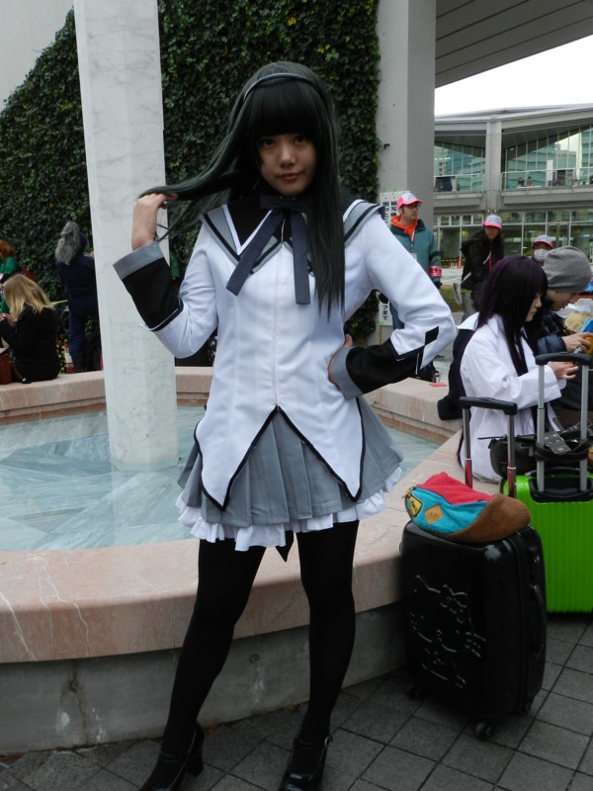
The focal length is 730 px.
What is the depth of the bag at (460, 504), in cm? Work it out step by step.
Endpoints: (408, 490), (520, 530)
Actual span ≈ 32.3 cm
Span in pixels = √((520 − 408)² + (530 − 490)²) = 119 px
Depth = focal length × actual span / span in pixels = 730 × 32.3 / 119 = 198.1 cm
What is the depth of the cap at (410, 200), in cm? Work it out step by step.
Endpoints: (396, 205), (420, 200)
Actual span ≈ 22.2 cm
Span in pixels = √((420 − 396)² + (205 − 200)²) = 25 px
Depth = focal length × actual span / span in pixels = 730 × 22.2 / 25 = 648.2 cm
